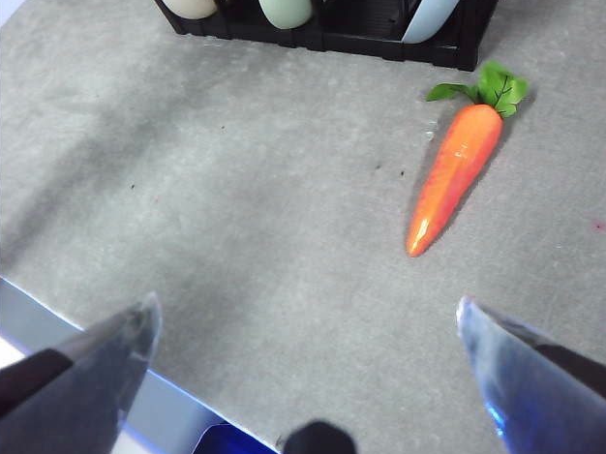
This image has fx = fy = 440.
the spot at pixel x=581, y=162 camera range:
35 cm
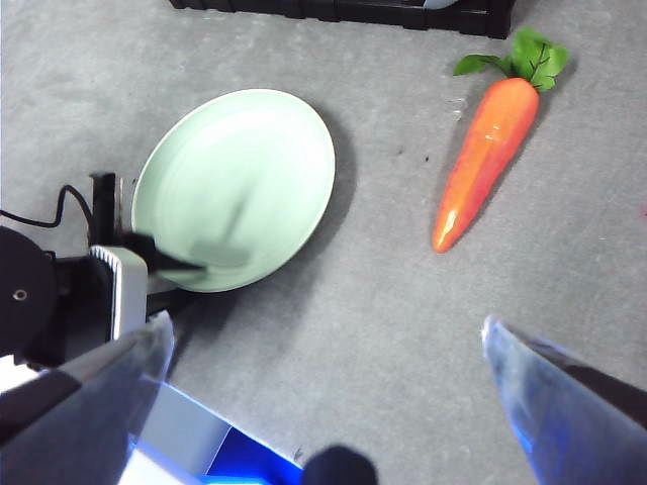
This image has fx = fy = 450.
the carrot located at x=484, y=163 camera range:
33 cm
